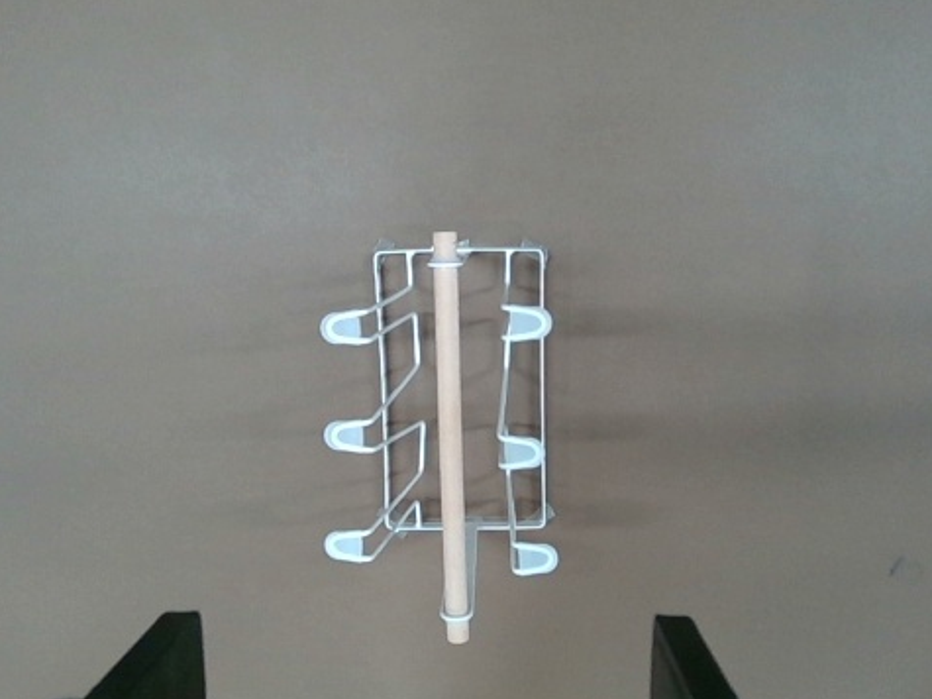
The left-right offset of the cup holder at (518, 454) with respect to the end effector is 36 mm right.
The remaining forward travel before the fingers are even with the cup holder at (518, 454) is 300 mm.
